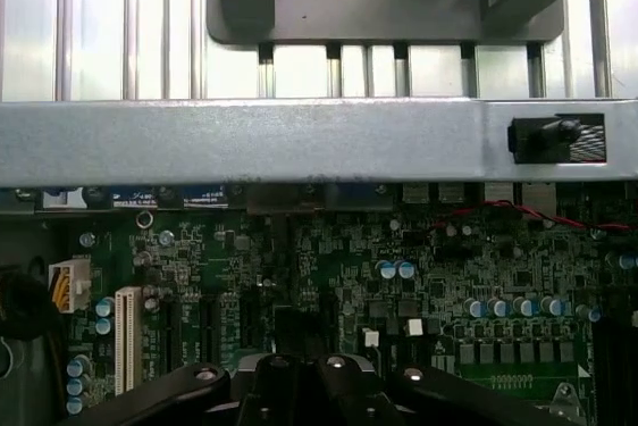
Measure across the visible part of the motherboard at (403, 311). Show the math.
Real size ≈ 26.3 cm
Endpoints: (89, 304), (601, 317)
Apparent size = sqrt((601 - 89)^2 + (317 - 304)^2) = 512 px
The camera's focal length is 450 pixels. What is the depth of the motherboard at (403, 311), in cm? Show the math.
Distance from the camera = focal length * real size / apparent size = 450 * 26.3 / 512 = 23.1 cm
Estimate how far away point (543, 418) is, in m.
0.082
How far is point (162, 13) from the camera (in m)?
0.263
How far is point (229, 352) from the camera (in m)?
0.230
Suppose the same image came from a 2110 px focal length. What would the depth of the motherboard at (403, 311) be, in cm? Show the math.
Distance from the camera = focal length * real size / apparent size = 2110 * 26.3 / 512 = 108.4 cm
